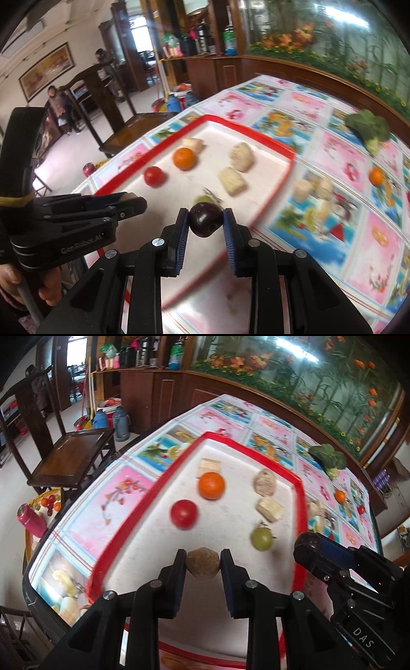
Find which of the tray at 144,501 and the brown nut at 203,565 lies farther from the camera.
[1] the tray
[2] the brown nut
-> 1
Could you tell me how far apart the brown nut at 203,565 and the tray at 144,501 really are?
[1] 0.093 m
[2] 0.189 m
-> 1
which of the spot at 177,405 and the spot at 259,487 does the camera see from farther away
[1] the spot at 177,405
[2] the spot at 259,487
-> 1
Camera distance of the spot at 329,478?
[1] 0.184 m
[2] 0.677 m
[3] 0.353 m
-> 3
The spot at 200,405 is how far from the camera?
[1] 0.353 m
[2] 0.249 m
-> 1
